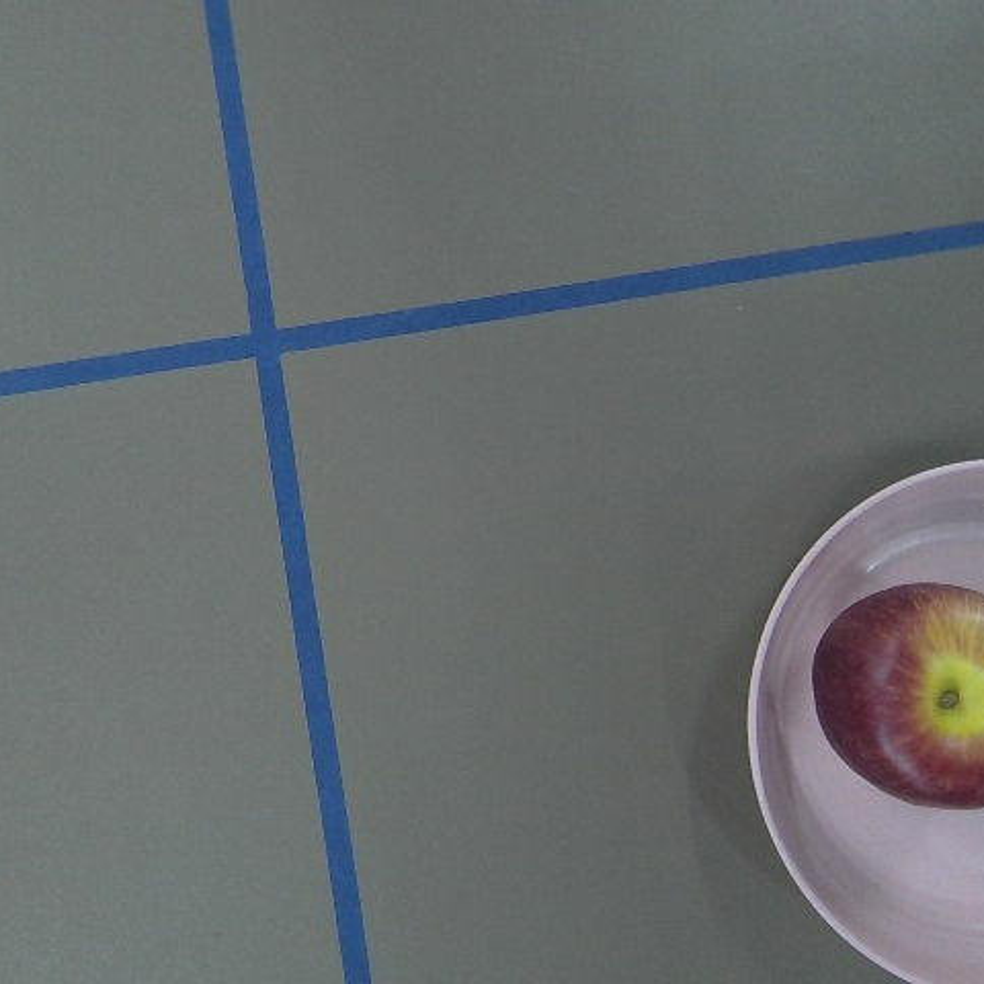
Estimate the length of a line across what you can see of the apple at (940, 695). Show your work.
Actual size ~ 7.1 cm
Edge pixels: (940, 585), (940, 804)
Size in pixels = 804 - 585 = 219 px
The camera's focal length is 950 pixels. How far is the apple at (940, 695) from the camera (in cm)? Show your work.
Depth = focal length * actual size / size in pixels = 950 * 7.1 / 219 = 30.8 cm
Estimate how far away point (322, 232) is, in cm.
39.0
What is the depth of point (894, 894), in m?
0.364
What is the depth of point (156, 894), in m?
0.369
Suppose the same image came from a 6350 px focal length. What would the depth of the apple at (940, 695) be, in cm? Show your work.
Depth = focal length * actual size / size in pixels = 6350 * 7.1 / 219 = 205.9 cm
